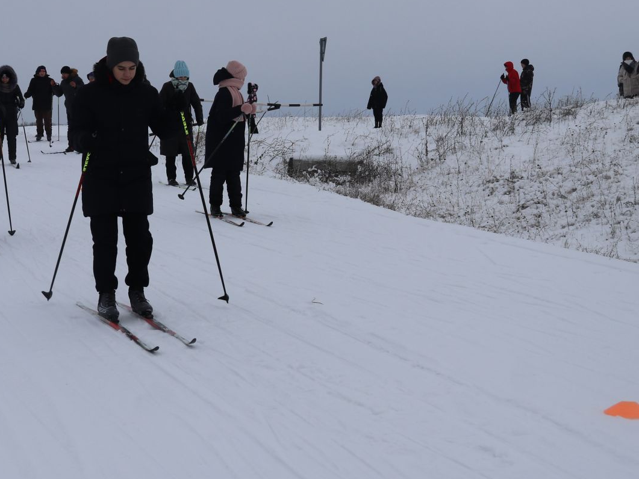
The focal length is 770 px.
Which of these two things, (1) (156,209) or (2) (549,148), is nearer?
(1) (156,209)

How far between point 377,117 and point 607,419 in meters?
18.0

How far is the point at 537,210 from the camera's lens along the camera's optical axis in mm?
14206

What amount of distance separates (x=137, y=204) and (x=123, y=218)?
0.21 meters

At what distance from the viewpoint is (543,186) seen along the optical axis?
15038mm

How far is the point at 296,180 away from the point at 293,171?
1.43 metres

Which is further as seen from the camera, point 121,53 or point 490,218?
point 490,218

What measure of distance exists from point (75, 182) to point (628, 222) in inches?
376

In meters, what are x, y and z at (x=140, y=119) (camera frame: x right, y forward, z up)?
(-1.34, 5.64, 0.90)

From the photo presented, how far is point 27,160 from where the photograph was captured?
58.5 feet

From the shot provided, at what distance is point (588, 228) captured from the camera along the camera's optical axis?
1311 cm

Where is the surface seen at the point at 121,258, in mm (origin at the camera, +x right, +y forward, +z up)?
(-2084, 7934, -200)

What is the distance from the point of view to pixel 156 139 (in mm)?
22241

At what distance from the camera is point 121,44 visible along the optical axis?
17.9 ft

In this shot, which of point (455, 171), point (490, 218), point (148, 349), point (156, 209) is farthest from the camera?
point (455, 171)

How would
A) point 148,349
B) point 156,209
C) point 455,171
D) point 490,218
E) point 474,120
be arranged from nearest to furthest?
point 148,349
point 156,209
point 490,218
point 455,171
point 474,120

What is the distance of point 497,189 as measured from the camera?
1550 cm

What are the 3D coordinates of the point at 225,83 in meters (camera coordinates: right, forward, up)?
(-1.26, 10.21, 2.09)

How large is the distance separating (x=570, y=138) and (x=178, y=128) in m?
12.6

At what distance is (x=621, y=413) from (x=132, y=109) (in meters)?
3.80

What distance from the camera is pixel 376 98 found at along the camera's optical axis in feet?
71.8

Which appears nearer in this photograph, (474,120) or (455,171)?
(455,171)

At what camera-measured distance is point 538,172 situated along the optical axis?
15.6 meters
